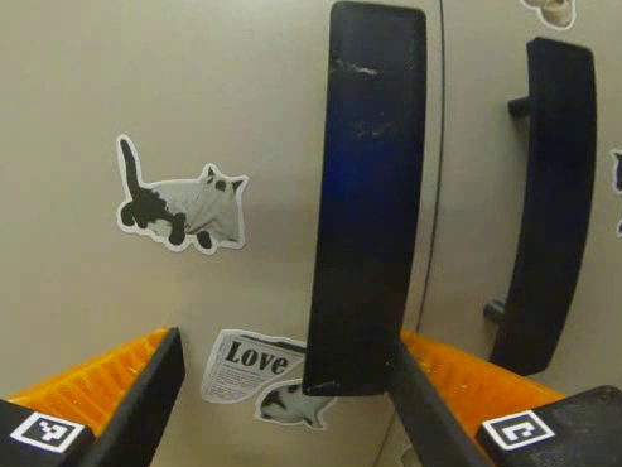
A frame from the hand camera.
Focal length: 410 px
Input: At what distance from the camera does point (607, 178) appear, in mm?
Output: 162 millimetres
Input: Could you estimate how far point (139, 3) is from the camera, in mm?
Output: 124 millimetres
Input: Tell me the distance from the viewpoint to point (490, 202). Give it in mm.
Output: 159 millimetres
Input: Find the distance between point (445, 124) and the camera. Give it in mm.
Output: 150 millimetres
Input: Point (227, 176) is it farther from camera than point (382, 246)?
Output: yes
